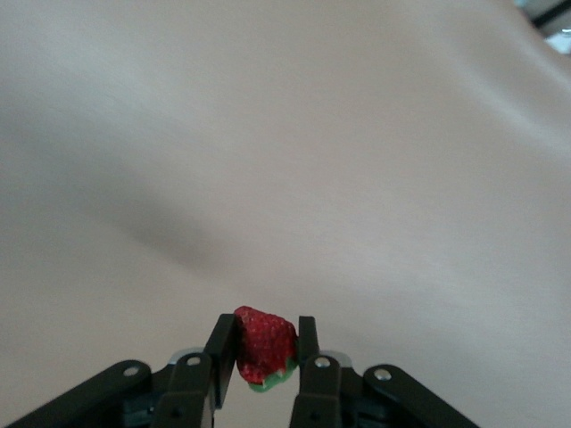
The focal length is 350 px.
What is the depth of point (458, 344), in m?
0.304
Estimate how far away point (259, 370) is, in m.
0.136
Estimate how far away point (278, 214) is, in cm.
28.7
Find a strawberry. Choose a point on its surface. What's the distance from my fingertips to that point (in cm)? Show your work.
Where the fingertips would meet: at (266, 348), depth ≈ 16.4 cm
Strawberry: at (264, 347), depth ≈ 13.7 cm
Ahead = object depth − fingertip depth = 13.7 − 16.4 = -2.7 cm
Right of the fingertips ≈ 0.1 cm
Down from the fingertips ≈ -1.1 cm
Total distance = √(ahead² + right² + down²) = √((-2.7)² + 0.1² + (-1.1)²) = 2.9 cm
